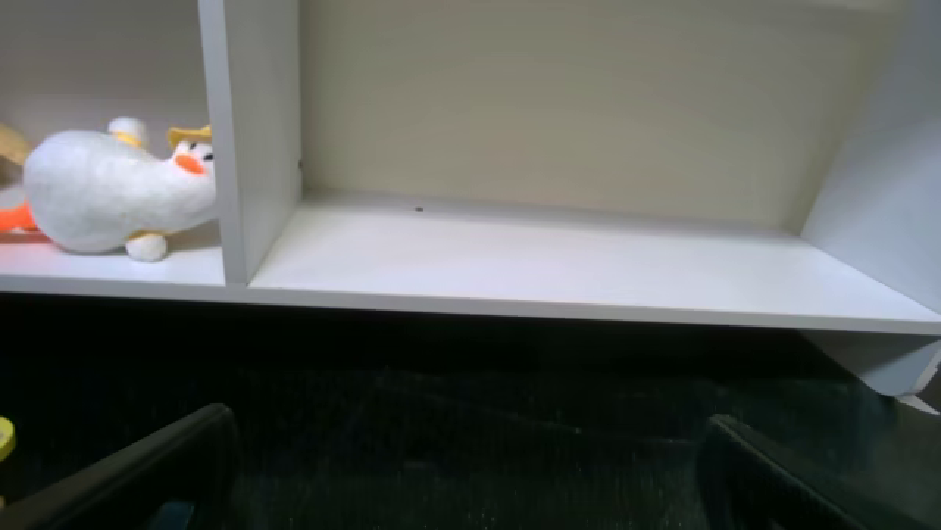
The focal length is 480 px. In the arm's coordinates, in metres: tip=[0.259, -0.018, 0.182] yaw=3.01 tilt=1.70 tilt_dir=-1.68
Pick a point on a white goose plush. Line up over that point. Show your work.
White goose plush: at (112, 198)
Spot straight below the gripper: below the picture
Error right in the picture: about -0.225 m
Error up in the picture: about 0.181 m
Picture right, in the arm's axes = (cos(yaw), sin(yaw)) = (cos(3.01), sin(3.01)) = (-0.991, 0.131)
Picture up, in the arm's axes = (-sin(yaw), cos(yaw)) = (-0.131, -0.991)
Move = error right * picture right + error up * picture up = -0.225 * (-0.991, 0.131) + 0.181 * (-0.131, -0.991) = (0.199, -0.209) m
Target = tip + move = (0.259, -0.018) + (0.199, -0.209) = (0.458, -0.227) m
Distance to move = sqrt(0.199^2 + (-0.209)^2) = 0.289 m
Lined up before moving (within 0.02 m)? 0.289 >= 0.02, so no
